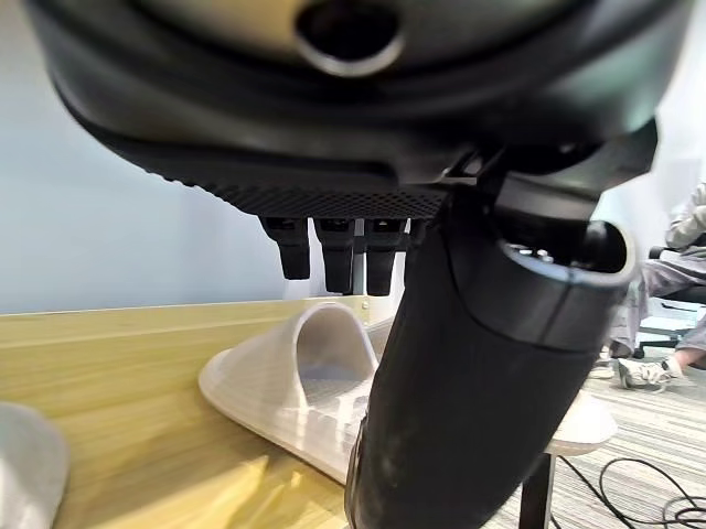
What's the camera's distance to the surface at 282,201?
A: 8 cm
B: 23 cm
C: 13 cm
A
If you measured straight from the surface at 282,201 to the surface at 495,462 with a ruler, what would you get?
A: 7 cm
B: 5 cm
A
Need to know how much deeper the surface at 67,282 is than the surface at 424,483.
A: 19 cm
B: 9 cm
A
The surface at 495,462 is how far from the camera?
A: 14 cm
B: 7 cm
B
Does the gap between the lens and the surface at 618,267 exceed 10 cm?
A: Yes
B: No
B
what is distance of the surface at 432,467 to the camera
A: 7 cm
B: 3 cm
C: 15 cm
A
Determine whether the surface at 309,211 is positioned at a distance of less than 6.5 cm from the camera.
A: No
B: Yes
A
